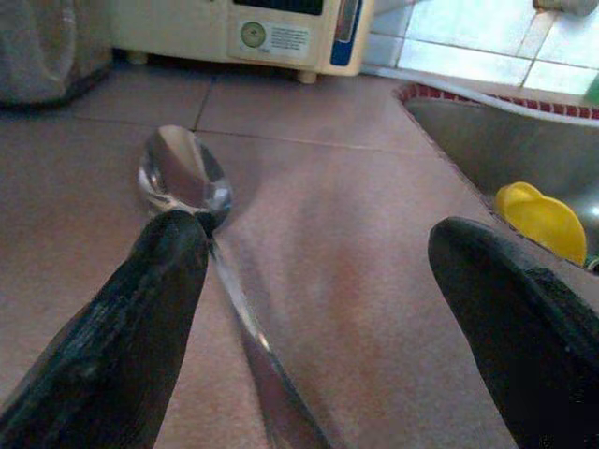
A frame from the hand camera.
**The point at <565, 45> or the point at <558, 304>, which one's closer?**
The point at <558, 304>.

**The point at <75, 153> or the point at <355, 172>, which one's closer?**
The point at <75, 153>.

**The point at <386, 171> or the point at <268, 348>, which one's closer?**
The point at <268, 348>.

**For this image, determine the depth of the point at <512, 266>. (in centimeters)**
7.4 cm.

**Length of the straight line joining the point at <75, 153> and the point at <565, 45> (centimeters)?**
61.2 cm.

